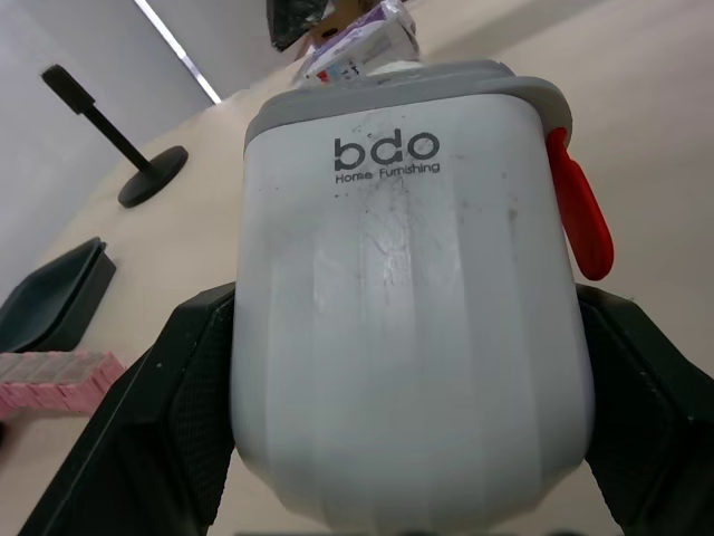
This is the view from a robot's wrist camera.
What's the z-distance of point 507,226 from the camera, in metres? 0.071 m
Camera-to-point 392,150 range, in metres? 0.080 m
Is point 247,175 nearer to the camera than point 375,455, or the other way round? Point 375,455
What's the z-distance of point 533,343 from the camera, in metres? 0.066 m
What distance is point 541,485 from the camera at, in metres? 0.064 m
